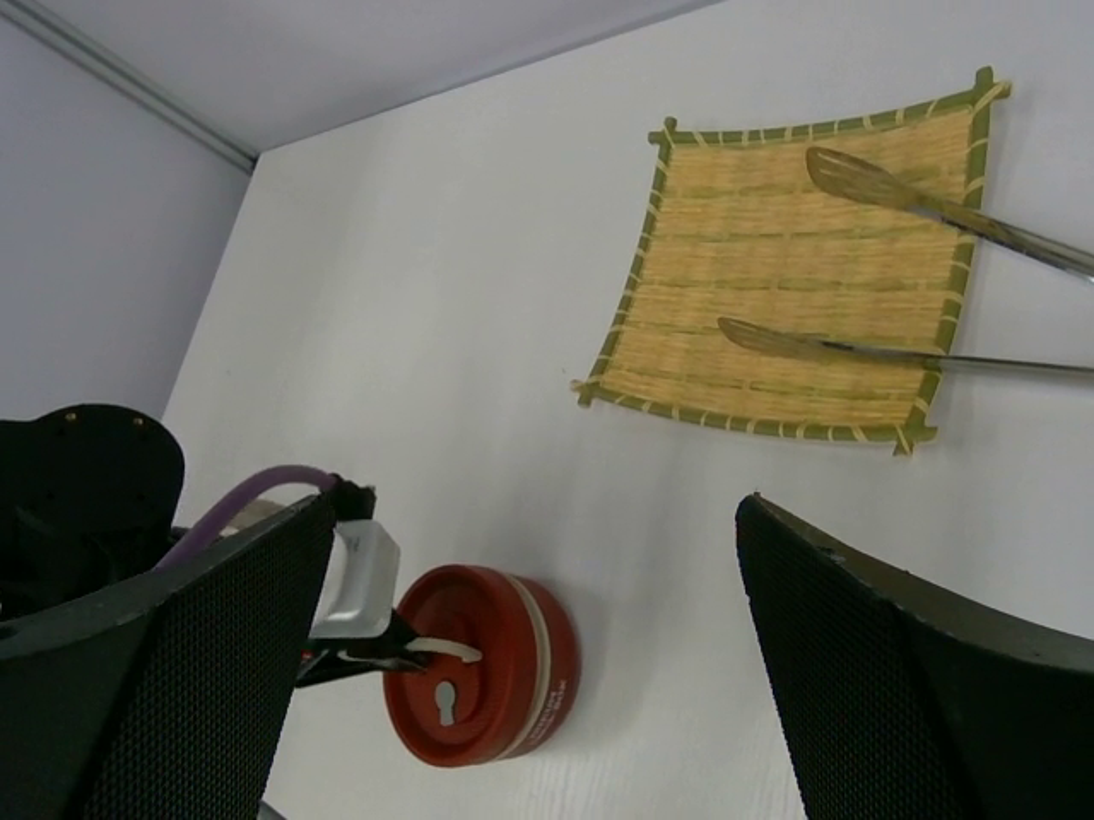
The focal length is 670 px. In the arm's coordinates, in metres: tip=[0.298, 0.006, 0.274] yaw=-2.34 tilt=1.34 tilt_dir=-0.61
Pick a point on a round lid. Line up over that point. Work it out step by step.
Round lid: pixel (457, 713)
Spot straight below the gripper: (815, 626)
Error right in the picture: about -0.194 m
Error up in the picture: about -0.040 m
Picture right, in the arm's axes = (cos(yaw), sin(yaw)) = (cos(-2.34), sin(-2.34)) = (-0.696, -0.718)
Picture up, in the arm's axes = (-sin(yaw), cos(yaw)) = (0.718, -0.696)
Move = error right * picture right + error up * picture up = -0.194 * (-0.696, -0.718) + (-0.040) * (0.718, -0.696) = (0.106, 0.167) m
Target = tip + move = (0.298, 0.006) + (0.106, 0.167) = (0.404, 0.173) m
Length of the move = sqrt(0.106^2 + 0.167^2) = 0.198 m
Lined up already (within 0.02 m)? 0.198 >= 0.02, so no
